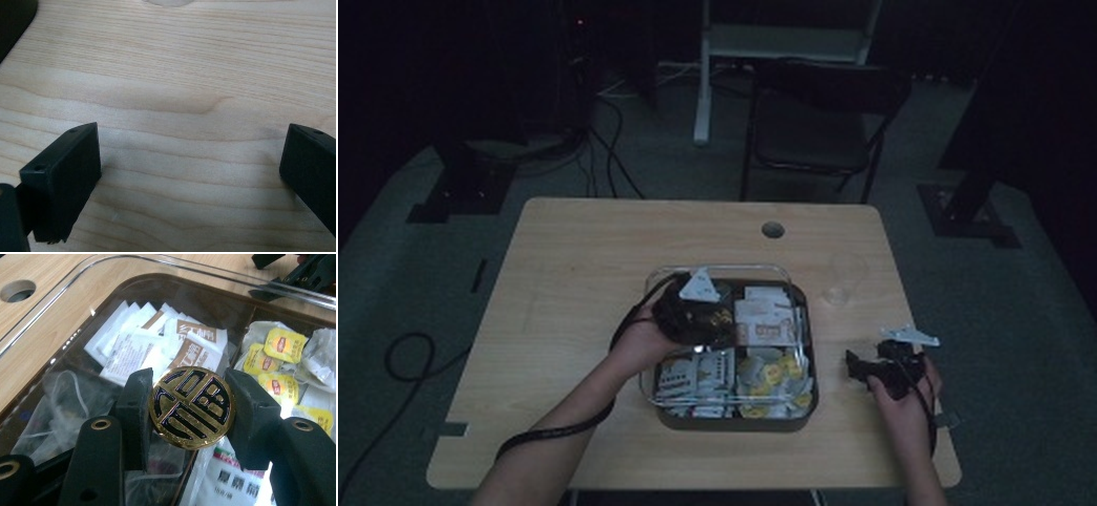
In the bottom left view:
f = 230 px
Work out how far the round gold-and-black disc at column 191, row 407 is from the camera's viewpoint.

9.1 centimeters from the camera.

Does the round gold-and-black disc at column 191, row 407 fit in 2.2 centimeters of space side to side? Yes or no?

no

